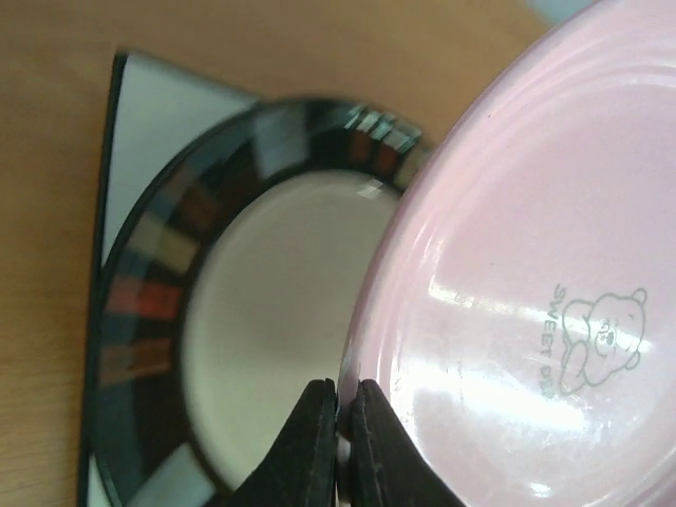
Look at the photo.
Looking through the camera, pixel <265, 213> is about 17.6 cm away.
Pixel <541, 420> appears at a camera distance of 12.9 cm.
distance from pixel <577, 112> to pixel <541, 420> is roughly 9.2 cm
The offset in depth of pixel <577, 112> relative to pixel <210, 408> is -5.5 cm.
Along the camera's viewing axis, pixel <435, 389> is 11.0 cm out.
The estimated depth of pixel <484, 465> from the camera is 12.4 cm.
